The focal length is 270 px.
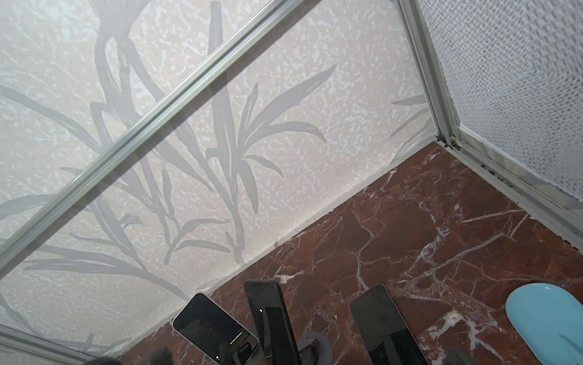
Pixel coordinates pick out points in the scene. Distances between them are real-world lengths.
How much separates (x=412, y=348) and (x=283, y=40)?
1.686ft

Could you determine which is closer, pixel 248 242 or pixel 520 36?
pixel 520 36

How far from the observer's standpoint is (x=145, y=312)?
31.26 inches

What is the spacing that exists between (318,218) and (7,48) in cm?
62.3

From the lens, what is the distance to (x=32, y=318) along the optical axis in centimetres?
73.8

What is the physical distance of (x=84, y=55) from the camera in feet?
1.581

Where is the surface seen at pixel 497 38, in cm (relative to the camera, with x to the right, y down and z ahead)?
(27.4, -17.7, 35.8)

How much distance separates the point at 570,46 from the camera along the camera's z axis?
265 millimetres

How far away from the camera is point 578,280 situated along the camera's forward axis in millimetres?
301

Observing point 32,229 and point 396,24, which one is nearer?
point 396,24

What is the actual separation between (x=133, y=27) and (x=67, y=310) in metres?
0.716

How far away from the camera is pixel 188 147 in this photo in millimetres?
581

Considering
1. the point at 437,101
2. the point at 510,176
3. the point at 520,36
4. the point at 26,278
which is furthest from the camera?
the point at 26,278

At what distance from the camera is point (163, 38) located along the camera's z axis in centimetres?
48.5

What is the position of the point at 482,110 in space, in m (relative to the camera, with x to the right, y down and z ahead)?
(0.344, -0.118, 0.477)

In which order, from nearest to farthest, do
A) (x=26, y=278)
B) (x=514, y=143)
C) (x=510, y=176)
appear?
1. (x=514, y=143)
2. (x=510, y=176)
3. (x=26, y=278)

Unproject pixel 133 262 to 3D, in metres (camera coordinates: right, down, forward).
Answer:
(-0.406, 0.195, 0.705)

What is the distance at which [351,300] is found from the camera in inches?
18.35

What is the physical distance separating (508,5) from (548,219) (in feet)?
0.891

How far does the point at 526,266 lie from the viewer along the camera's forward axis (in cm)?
34.3

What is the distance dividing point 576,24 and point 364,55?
328 mm

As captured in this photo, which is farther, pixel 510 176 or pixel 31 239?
pixel 31 239

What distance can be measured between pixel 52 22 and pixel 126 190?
29.0cm
